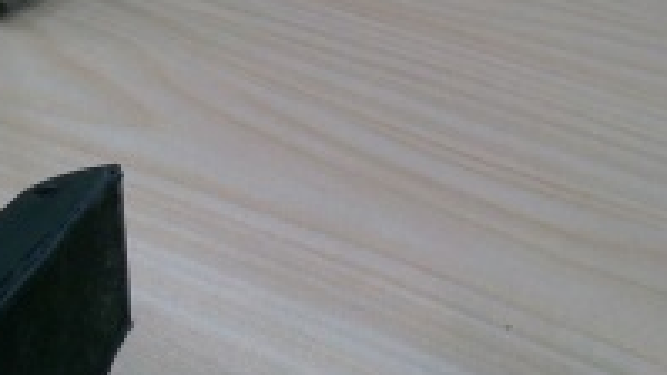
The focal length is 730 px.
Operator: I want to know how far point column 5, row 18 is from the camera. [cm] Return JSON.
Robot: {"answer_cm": 22}
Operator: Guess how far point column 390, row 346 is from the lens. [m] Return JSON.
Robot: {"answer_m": 0.15}
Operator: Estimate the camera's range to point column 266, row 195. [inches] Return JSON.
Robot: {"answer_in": 7}
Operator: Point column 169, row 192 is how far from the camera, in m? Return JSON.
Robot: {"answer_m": 0.17}
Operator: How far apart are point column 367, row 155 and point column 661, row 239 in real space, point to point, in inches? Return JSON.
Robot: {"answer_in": 3}
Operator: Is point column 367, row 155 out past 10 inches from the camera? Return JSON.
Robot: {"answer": false}
